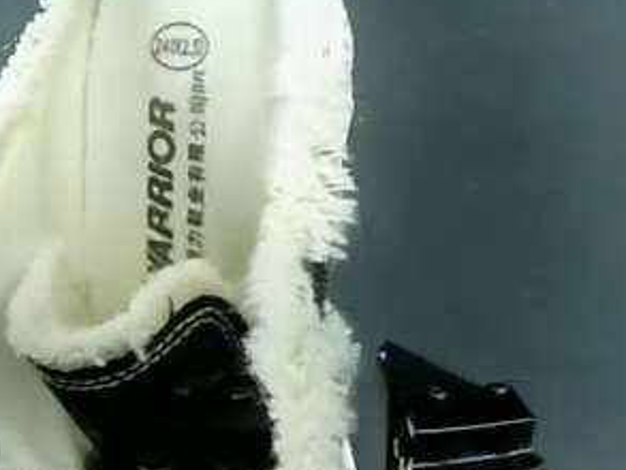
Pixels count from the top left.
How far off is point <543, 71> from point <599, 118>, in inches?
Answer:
I get 0.9 inches.
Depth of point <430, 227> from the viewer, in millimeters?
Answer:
I'd estimate 125 millimeters.
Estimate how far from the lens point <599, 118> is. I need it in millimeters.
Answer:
111 millimeters, roughly.
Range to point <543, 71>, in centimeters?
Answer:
Maybe 11.2 centimeters.
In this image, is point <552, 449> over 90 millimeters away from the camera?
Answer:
yes
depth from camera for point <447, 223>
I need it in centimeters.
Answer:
I'd estimate 12.4 centimeters.
